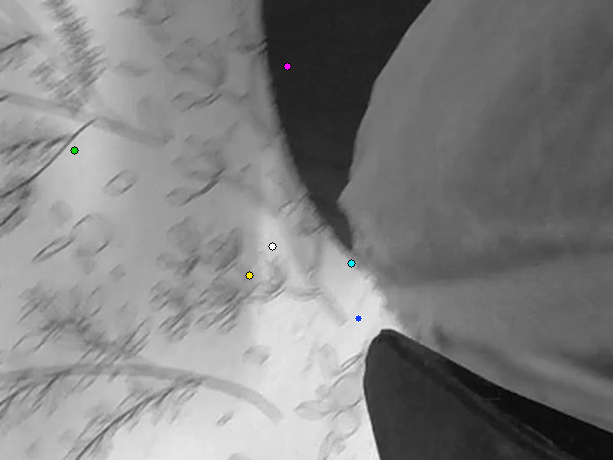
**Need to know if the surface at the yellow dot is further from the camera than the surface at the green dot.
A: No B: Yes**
B: Yes

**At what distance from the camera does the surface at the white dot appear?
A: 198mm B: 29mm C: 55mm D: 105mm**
A: 198mm

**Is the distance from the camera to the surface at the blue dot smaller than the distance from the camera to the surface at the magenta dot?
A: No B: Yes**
A: No

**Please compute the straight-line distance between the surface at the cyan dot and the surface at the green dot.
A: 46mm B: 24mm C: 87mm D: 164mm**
C: 87mm

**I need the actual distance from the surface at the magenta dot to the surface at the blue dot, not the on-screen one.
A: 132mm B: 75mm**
B: 75mm

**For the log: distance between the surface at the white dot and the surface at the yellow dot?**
10mm

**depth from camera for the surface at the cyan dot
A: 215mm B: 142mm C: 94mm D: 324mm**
A: 215mm

